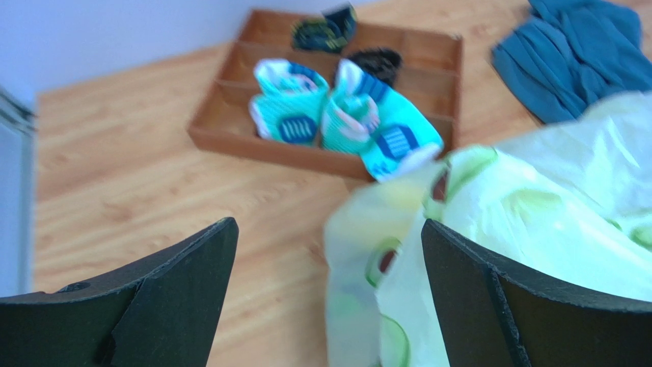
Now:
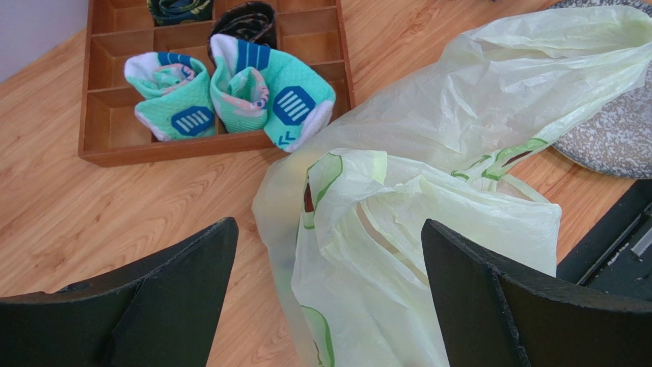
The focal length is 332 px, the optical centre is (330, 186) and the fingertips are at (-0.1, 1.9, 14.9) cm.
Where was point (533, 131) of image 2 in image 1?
out of view
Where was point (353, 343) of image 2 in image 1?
out of view
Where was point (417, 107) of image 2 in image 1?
[558, 150]
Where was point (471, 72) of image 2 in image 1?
[644, 118]
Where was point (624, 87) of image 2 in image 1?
out of view
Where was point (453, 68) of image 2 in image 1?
[613, 115]
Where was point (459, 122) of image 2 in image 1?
[613, 169]
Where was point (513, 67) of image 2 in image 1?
out of view
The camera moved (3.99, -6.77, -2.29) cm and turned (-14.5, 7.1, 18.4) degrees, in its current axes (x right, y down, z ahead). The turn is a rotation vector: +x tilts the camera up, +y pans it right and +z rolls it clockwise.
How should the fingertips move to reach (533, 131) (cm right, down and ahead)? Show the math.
Same point in image 1: out of view, so can't triangulate
Depth ≈ 20.8 cm
Right of the camera = (x - centre x) * depth / focal length = (533 - 330) * 20.8 / 332 = 12.7 cm
Down from the camera = (y - centre y) * depth / focal length = (131 - 186) * 20.8 / 332 = -3.4 cm
From the fingertips = (right, down, depth) - fingertips = (12.7, -3.4, 20.8) - (-0.1, 1.9, 14.9) = (12.8, -5.3, 5.9) cm
Between the fingers? no
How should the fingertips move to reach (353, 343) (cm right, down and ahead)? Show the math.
Same point in image 1: out of view, so can't triangulate
Depth ≈ 22.9 cm
Right of the camera = (x - centre x) * depth / focal length = (353 - 330) * 22.9 / 332 = 1.6 cm
Down from the camera = (y - centre y) * depth / focal length = (343 - 186) * 22.9 / 332 = 10.8 cm
From the fingertips = (right, down, depth) - fingertips = (1.6, 10.8, 22.9) - (-0.1, 1.9, 14.9) = (1.7, 8.9, 8.0) cm
Between the fingers? no
